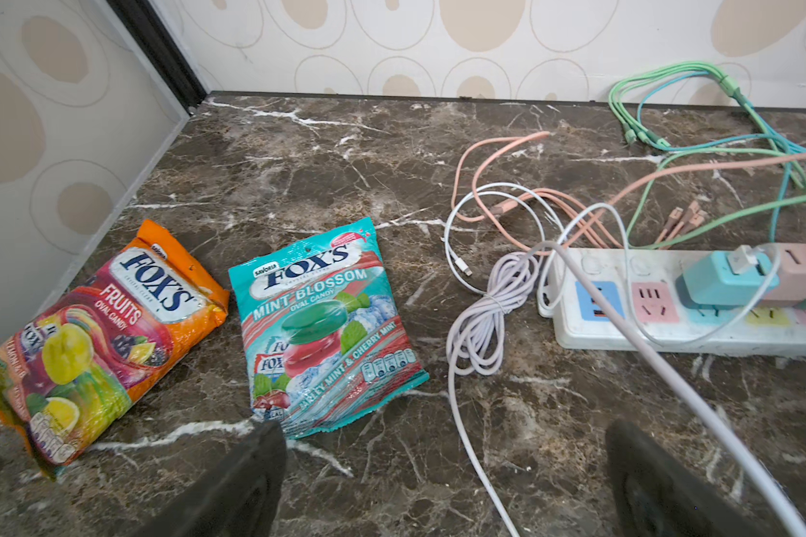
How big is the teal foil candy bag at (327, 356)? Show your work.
True span ≈ 16.0 cm
Edges: (287, 247), (351, 421)
Span in pixels = √((351 - 287)² + (421 - 247)²) = 185 px
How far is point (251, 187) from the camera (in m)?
0.374
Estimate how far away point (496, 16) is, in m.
0.409
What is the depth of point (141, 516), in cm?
22.0
